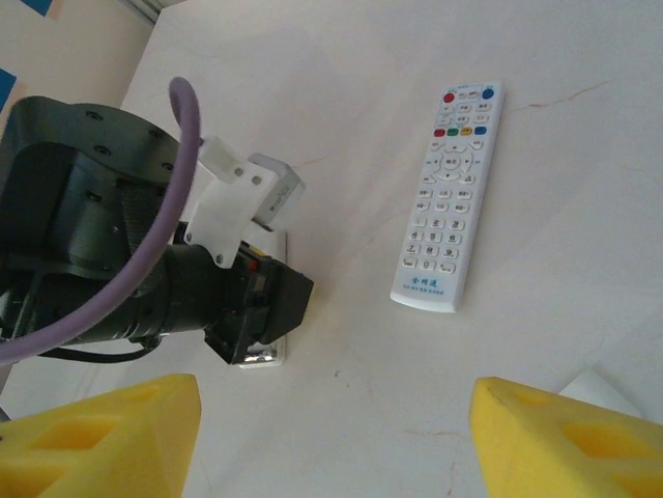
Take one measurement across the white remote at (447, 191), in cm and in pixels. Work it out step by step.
Real size ≈ 4.7 cm
Endpoints: (419, 185), (481, 200)
Size in the image = sqrt((481 - 419)^2 + (200 - 185)^2) = 64 px
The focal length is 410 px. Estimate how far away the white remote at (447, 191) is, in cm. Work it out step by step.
Depth = focal length * real size / size in the image = 410 * 4.7 / 64 = 30.1 cm
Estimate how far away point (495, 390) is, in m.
0.082
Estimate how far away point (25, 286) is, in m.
0.179
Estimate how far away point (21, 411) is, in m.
0.569
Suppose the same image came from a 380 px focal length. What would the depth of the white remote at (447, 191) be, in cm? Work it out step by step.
Depth = focal length * real size / size in the image = 380 * 4.7 / 64 = 27.9 cm
